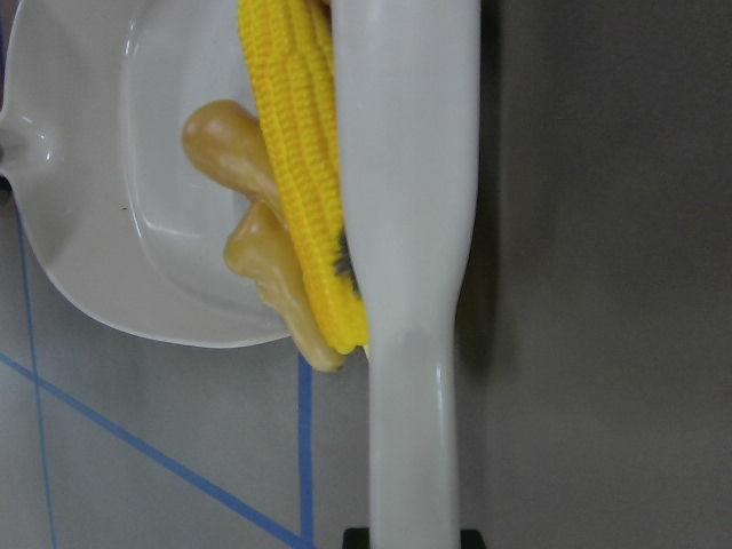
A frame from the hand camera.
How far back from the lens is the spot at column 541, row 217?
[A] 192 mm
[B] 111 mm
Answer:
A
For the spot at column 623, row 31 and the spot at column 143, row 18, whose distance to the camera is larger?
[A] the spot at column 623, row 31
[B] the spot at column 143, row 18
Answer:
B
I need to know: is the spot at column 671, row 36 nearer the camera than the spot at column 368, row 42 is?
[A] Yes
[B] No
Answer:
B
